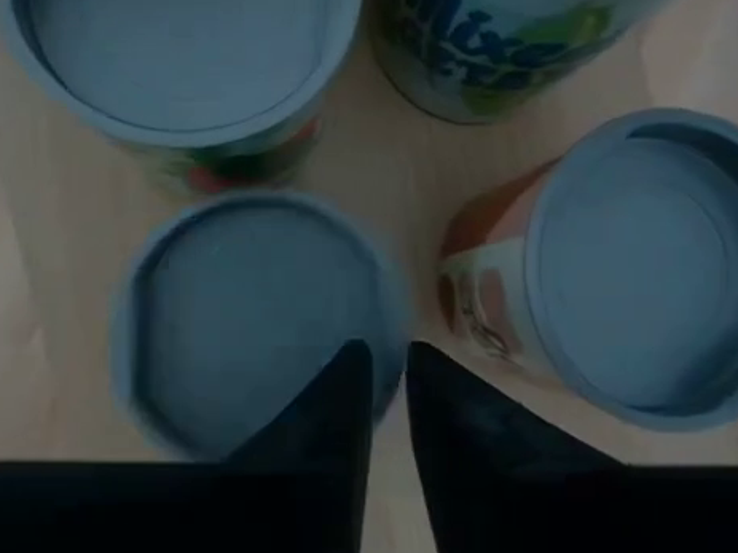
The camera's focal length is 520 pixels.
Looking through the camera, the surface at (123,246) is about 13.9cm away.
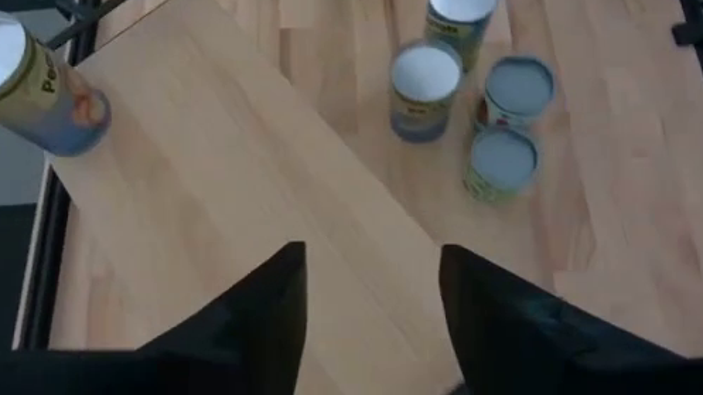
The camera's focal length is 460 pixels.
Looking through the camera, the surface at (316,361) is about 31.2cm away.
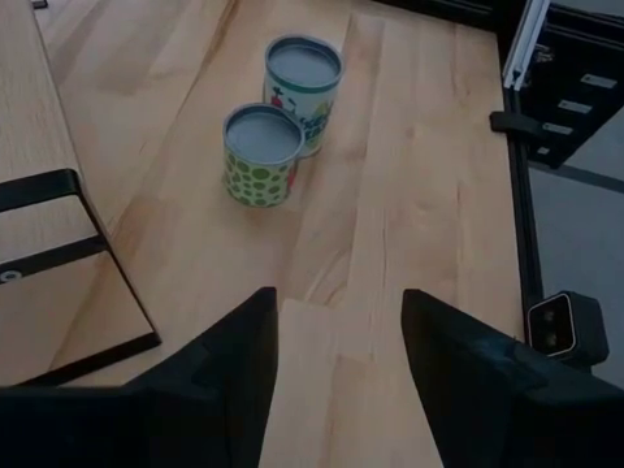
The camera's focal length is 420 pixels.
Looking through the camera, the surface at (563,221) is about 154.0cm away.
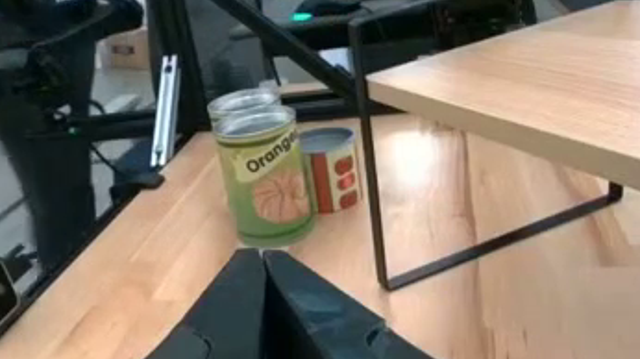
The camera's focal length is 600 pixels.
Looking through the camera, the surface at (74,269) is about 49.5cm away.
